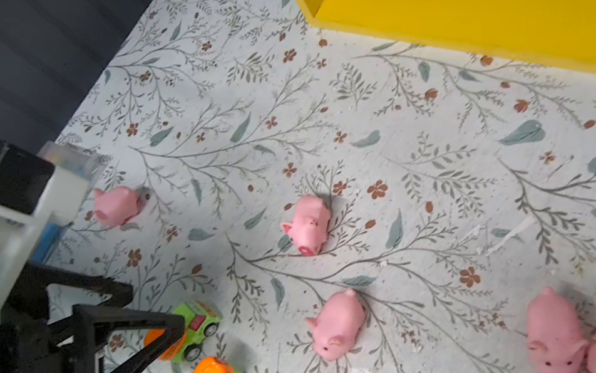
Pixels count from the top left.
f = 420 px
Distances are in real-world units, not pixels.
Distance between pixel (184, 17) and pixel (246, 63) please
15.2 cm
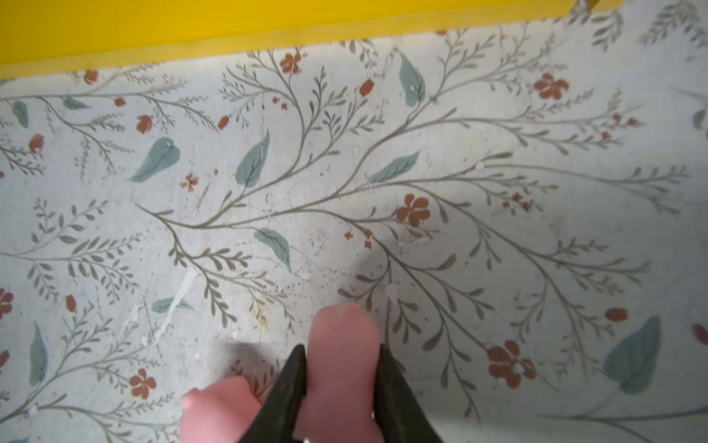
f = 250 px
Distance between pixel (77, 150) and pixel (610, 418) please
30.4 cm
